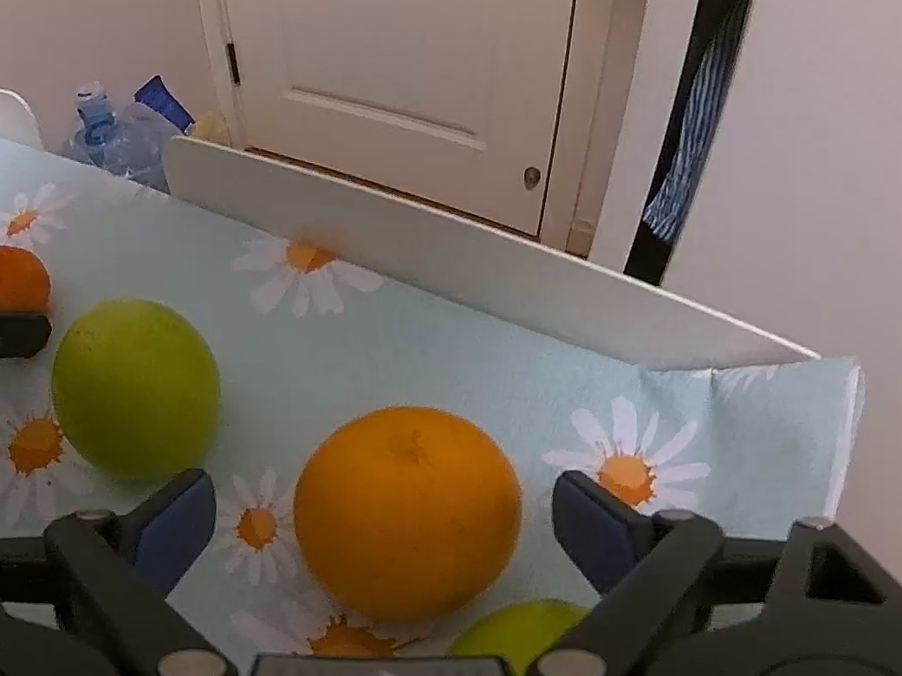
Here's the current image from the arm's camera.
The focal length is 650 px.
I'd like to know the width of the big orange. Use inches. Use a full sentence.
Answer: A gripper closing on the big orange needs an opening of about 2.3 in.
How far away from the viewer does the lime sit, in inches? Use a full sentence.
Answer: The image puts the lime at a depth of 5.0 in.
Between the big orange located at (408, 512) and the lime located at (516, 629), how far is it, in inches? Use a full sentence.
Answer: The distance from the lime to the big orange is 1.5 in.
